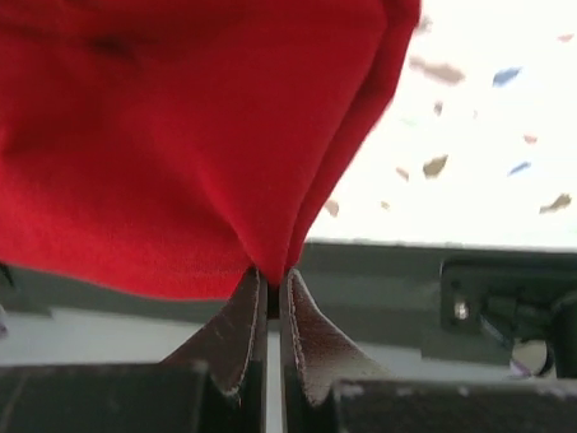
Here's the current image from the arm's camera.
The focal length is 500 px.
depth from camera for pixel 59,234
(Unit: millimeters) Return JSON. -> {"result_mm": 164}
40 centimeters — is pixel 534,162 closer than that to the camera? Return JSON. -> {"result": true}
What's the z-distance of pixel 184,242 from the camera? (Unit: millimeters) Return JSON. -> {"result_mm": 149}
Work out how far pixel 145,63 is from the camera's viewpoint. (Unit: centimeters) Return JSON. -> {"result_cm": 24.3}
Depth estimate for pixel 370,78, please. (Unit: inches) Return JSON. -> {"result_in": 9.9}
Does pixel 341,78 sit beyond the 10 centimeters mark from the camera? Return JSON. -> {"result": true}
